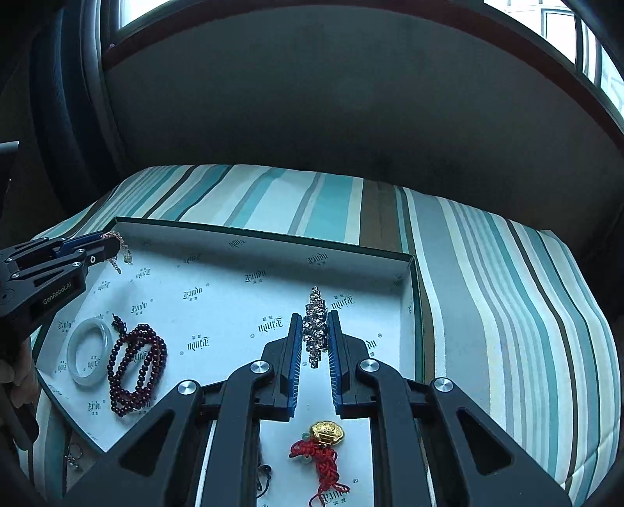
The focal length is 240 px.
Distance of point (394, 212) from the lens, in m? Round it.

~0.30 m

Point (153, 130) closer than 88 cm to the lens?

Yes

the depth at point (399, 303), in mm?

~187 mm

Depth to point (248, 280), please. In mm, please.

~201 mm

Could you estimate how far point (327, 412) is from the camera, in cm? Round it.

~13 cm

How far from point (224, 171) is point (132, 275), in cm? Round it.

~23 cm

